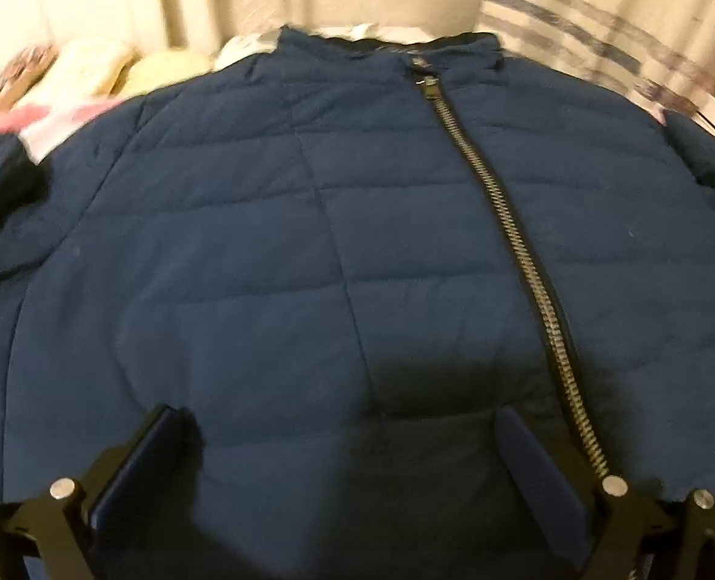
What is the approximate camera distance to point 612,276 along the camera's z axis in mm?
133

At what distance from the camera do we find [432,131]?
184 mm

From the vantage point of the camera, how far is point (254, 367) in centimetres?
10.6

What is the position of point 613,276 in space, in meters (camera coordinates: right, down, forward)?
(0.108, -0.006, 0.133)

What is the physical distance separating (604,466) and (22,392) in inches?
7.75

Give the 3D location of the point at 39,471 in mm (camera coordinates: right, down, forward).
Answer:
(-101, 57, 77)

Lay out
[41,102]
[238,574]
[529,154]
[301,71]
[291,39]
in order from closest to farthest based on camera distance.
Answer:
[238,574] < [529,154] < [301,71] < [291,39] < [41,102]

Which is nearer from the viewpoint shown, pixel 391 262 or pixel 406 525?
pixel 406 525

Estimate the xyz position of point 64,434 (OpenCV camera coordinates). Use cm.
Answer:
(-9.2, 4.5, 8.6)

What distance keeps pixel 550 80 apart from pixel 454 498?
0.31 m

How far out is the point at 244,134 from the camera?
6.92 inches

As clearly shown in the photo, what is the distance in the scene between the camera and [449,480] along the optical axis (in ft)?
0.30

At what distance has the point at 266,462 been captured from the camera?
0.09 metres

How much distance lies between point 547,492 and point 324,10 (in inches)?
41.01

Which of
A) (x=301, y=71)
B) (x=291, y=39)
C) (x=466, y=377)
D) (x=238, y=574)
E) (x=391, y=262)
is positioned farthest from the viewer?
(x=291, y=39)

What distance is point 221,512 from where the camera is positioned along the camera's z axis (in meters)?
0.08

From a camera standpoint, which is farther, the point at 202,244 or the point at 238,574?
the point at 202,244

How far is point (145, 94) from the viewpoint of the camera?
0.20 metres

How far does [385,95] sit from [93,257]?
7.05 inches

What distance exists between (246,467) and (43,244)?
0.467 ft

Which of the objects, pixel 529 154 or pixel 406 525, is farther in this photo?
pixel 529 154

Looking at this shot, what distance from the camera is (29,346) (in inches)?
4.03

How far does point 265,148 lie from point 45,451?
15.9cm
